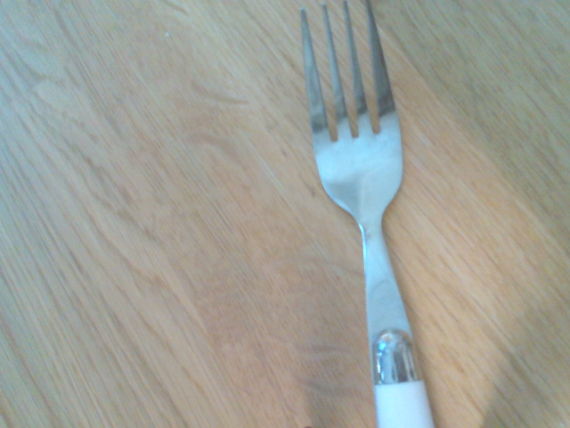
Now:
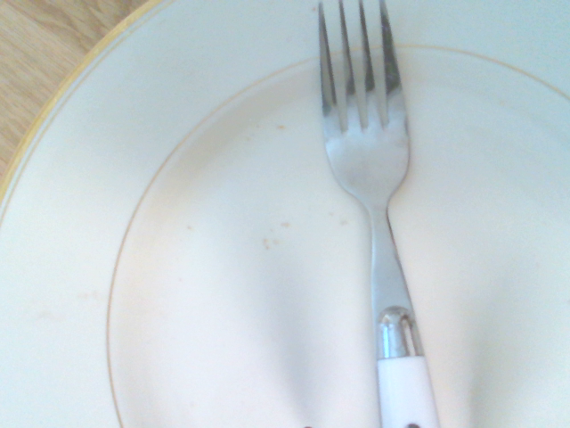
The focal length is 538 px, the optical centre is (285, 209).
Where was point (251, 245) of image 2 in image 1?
out of view
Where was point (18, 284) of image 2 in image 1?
out of view
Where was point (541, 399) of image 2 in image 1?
out of view
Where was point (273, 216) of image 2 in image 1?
out of view
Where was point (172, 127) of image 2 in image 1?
out of view
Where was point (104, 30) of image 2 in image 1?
out of view
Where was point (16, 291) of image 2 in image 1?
out of view
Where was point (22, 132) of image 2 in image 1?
out of view
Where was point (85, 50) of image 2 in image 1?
out of view
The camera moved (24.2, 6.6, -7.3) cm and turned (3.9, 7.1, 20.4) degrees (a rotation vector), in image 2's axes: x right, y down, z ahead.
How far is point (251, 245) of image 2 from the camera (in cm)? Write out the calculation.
In image 1: out of view, so can't triangulate
Estimated depth ≈ 18.2 cm
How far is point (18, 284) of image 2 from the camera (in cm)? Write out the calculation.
In image 1: out of view, so can't triangulate
Estimated depth ≈ 17.3 cm
